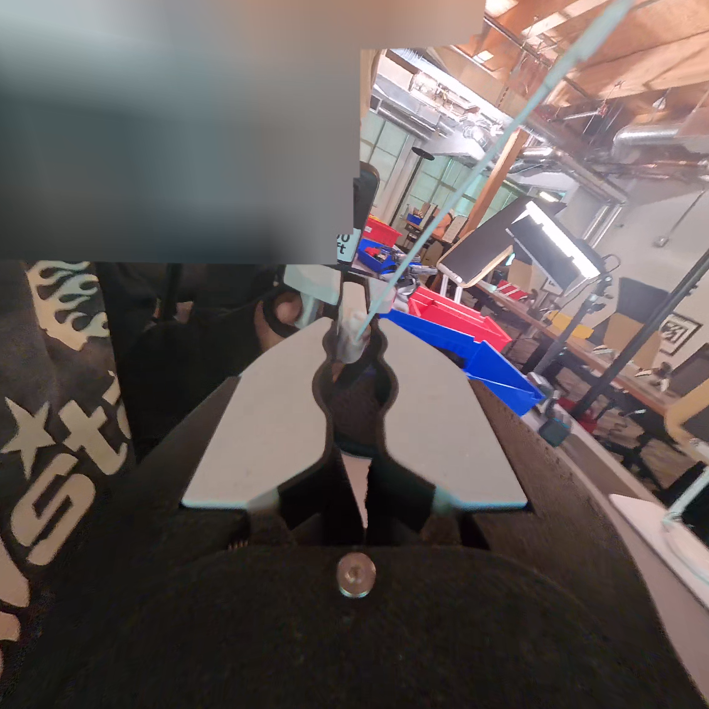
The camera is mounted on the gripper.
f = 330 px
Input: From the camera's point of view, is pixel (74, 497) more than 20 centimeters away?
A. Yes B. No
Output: A. Yes
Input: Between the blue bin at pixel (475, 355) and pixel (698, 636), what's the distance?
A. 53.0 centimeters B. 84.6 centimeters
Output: A. 53.0 centimeters
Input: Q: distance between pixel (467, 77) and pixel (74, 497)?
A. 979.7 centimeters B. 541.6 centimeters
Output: B. 541.6 centimeters
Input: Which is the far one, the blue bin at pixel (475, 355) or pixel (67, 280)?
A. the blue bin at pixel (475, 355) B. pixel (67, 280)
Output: A. the blue bin at pixel (475, 355)
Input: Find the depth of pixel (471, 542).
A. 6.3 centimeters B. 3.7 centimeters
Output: A. 6.3 centimeters
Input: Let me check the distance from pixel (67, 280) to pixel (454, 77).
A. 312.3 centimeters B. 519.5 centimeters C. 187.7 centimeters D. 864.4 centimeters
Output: B. 519.5 centimeters
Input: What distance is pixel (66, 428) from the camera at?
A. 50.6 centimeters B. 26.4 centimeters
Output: B. 26.4 centimeters
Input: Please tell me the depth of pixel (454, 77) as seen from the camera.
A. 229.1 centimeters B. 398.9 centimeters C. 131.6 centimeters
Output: B. 398.9 centimeters
